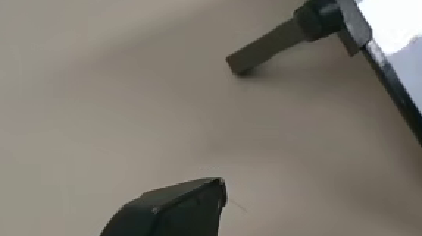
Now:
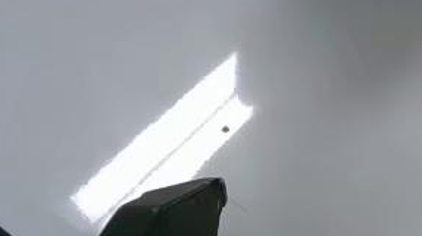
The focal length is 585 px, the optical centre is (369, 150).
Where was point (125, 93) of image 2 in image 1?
out of view
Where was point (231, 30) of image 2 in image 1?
out of view
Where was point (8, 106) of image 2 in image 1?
out of view
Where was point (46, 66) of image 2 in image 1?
out of view
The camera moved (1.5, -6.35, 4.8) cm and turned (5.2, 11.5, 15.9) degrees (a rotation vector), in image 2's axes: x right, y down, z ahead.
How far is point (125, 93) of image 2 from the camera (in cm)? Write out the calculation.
In image 1: out of view, so can't triangulate
Depth ≈ 17.6 cm
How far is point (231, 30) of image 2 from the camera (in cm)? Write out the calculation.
In image 1: out of view, so can't triangulate
Depth ≈ 20.3 cm
